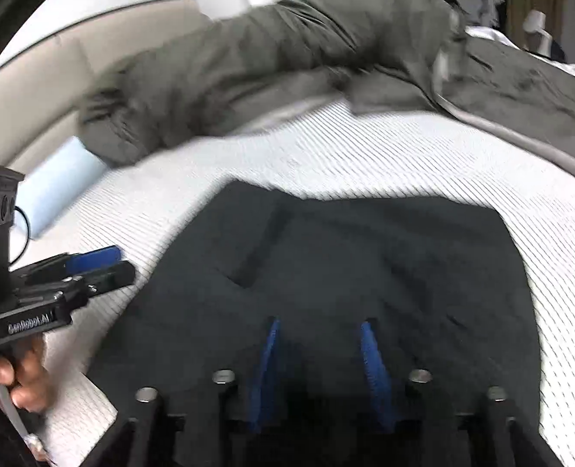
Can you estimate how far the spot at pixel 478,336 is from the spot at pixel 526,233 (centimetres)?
approximately 18.8 centimetres

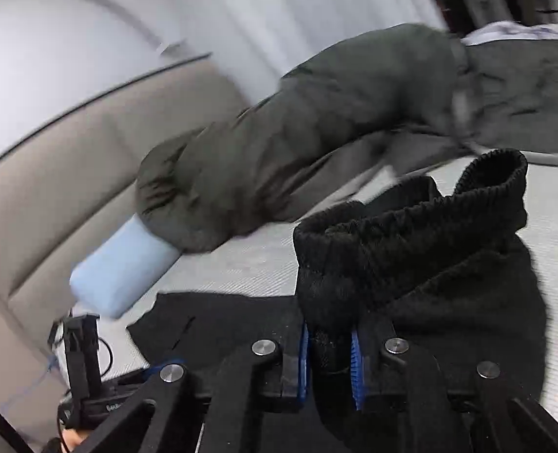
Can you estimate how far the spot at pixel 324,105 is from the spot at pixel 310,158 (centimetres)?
approximately 15.5 centimetres

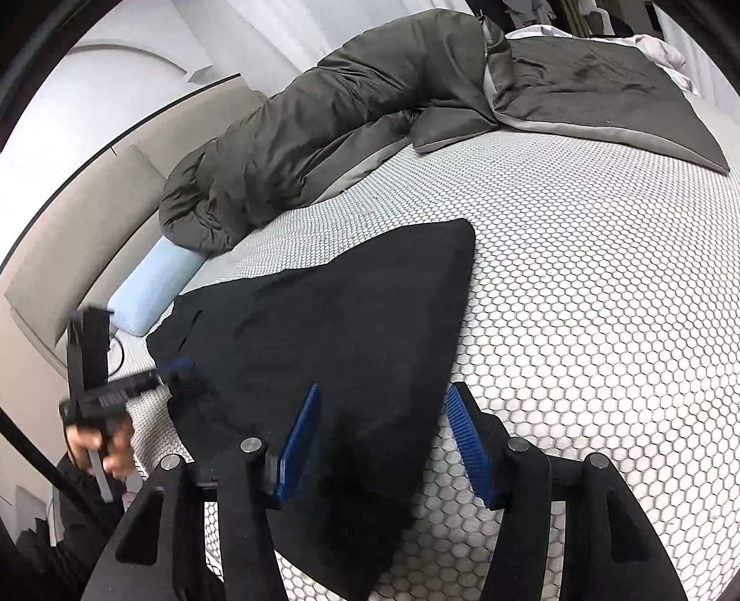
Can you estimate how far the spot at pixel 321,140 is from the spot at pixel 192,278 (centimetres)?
approximately 56.7 centimetres

